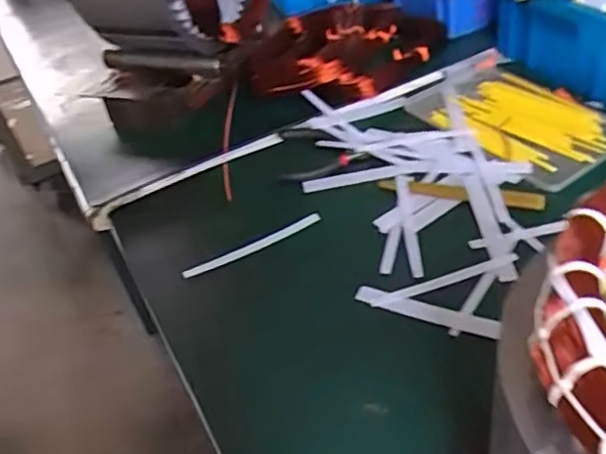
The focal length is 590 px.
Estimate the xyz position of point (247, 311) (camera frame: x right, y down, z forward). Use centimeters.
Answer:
(-5.2, 8.0, 56.8)

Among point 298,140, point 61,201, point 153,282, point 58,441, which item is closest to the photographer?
point 153,282

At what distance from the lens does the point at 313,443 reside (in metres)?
0.324

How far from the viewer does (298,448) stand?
1.059 feet

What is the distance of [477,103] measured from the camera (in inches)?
21.98

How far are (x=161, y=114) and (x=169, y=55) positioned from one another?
0.070 metres

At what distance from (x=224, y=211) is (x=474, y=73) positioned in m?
0.307

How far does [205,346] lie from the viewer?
1.915ft

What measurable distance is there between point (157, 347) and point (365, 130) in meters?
1.044

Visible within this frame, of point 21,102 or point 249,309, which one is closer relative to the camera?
point 249,309

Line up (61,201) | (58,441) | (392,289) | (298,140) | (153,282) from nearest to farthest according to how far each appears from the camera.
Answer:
(392,289) < (153,282) < (298,140) < (58,441) < (61,201)

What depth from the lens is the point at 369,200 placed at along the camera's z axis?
1.651ft

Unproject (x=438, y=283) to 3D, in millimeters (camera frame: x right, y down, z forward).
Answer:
(94, 39, 403)

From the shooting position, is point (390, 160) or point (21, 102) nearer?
point (390, 160)

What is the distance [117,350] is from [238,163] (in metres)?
1.074

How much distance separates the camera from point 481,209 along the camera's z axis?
44.6 cm

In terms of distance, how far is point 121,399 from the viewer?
4.592 ft

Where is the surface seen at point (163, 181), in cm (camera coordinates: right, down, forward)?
(-12.0, -3.9, 53.0)

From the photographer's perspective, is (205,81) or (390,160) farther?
(205,81)

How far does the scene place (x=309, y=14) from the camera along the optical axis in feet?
2.290

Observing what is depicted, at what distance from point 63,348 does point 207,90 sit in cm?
122.3

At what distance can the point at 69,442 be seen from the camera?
1.347 m

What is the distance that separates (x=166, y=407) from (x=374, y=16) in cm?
100.7
